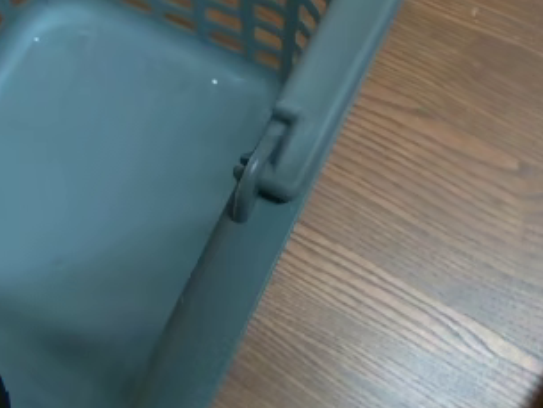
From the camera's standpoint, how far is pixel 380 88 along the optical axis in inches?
17.38

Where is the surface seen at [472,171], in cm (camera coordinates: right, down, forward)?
(15.0, -2.4, 42.0)

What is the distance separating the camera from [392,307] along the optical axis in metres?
0.398

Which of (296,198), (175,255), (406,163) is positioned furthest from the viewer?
(406,163)

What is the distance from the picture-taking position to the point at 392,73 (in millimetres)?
444

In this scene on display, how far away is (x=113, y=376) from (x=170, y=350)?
26.7cm

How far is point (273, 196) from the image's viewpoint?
5.43 inches

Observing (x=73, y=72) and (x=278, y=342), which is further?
(x=73, y=72)

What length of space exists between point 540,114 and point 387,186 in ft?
0.435

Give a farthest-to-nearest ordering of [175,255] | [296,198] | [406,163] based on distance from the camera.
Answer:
[406,163], [175,255], [296,198]

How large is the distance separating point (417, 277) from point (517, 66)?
7.32 inches

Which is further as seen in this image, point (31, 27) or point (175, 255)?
point (31, 27)

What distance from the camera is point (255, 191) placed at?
0.138 m

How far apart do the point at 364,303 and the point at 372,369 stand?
45 millimetres

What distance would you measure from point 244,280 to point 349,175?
30.0cm

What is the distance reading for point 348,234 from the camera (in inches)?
16.27

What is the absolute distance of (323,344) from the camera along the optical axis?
1.295 ft

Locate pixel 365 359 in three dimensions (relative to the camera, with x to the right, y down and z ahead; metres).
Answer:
(0.065, 0.105, 0.391)

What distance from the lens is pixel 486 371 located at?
384 millimetres

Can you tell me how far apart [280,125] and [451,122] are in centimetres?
32.5

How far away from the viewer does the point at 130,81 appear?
42.3 cm

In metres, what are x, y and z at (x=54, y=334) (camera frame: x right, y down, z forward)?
(-0.139, 0.084, 0.382)

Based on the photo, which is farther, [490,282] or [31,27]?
[31,27]
